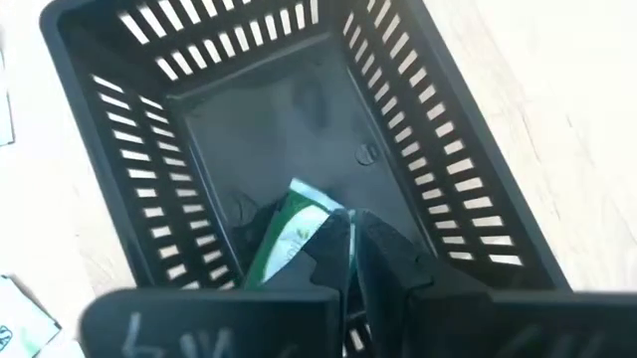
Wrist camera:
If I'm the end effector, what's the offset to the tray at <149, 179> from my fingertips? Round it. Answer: Shift 7 cm left, 2 cm up and 1 cm forward.
